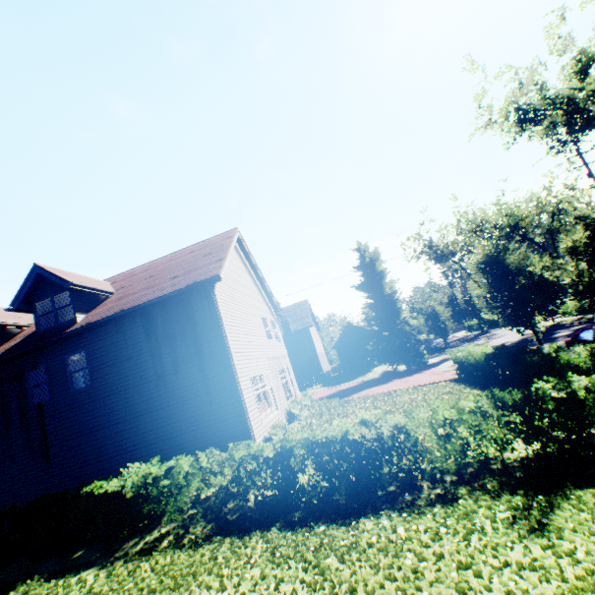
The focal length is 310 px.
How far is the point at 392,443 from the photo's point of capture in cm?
726

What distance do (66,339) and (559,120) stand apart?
36.0m

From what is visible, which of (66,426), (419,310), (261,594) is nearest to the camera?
(261,594)

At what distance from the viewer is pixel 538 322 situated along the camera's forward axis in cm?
1644

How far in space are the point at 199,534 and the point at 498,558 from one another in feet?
19.4

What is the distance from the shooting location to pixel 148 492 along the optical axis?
8.17m

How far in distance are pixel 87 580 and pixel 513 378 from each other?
14994 millimetres

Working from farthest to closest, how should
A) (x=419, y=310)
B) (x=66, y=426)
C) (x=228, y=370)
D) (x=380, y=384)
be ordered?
(x=419, y=310) → (x=380, y=384) → (x=66, y=426) → (x=228, y=370)

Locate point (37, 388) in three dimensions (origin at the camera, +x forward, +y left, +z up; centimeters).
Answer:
(1394, 1141, -405)

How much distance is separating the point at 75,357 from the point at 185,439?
926cm

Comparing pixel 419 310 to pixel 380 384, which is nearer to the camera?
pixel 380 384

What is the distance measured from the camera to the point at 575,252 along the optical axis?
82.7ft

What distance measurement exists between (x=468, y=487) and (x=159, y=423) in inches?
424

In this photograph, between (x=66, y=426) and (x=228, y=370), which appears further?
(x=66, y=426)

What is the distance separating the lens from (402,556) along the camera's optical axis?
4831 millimetres

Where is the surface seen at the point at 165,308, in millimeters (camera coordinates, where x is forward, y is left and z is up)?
(13115, 5472, -473)

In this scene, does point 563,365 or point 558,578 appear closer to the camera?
point 558,578

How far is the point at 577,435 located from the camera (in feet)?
21.6

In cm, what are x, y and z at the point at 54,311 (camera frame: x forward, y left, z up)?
(1428, 1096, -65)

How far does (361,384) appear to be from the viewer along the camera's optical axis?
28.9m

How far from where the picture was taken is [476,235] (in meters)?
39.1

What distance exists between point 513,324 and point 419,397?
5.97 meters

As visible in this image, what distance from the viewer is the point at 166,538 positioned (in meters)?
7.13
